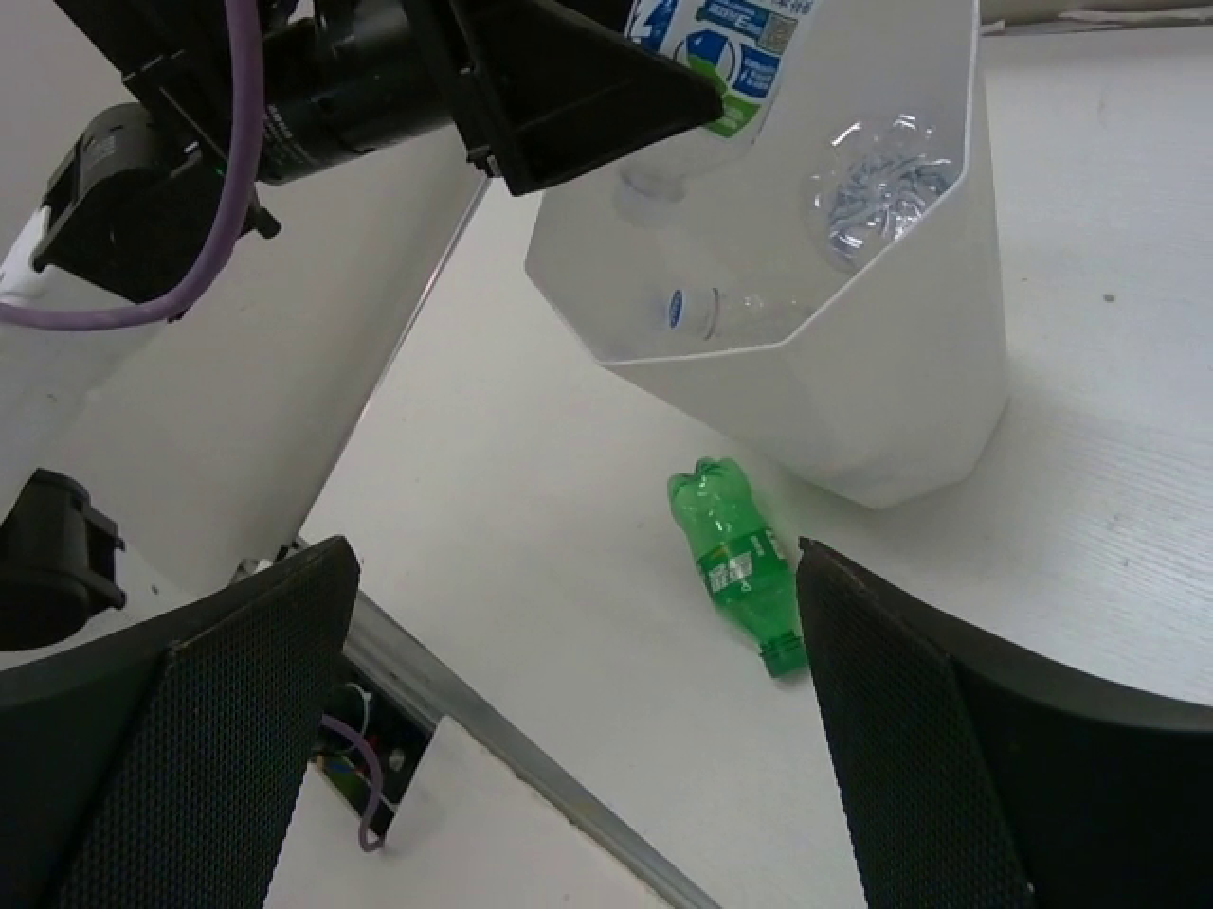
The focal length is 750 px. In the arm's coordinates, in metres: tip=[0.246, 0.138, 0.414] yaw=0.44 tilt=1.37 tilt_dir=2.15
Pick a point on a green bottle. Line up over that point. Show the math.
Green bottle: pixel (747, 576)
Spot straight below the gripper: (954, 732)
Offset right in the picture ≈ -0.106 m
Offset up in the picture ≈ 0.102 m
Picture right, in the arm's axes = (cos(yaw), sin(yaw)) = (cos(0.44), sin(0.44)) = (0.905, 0.426)
Picture up, in the arm's axes = (-sin(yaw), cos(yaw)) = (-0.426, 0.905)
Move = offset right × picture right + offset up × picture up = -0.106 × (0.905, 0.426) + 0.102 × (-0.426, 0.905) = (-0.139, 0.047) m
Target = tip + move = (0.246, 0.138) + (-0.139, 0.047) = (0.107, 0.185) m
Length of the move = √((-0.139)² + 0.047²) = 0.147 m
Already lined up (within 0.02 m)? 0.147 ≥ 0.02, so no
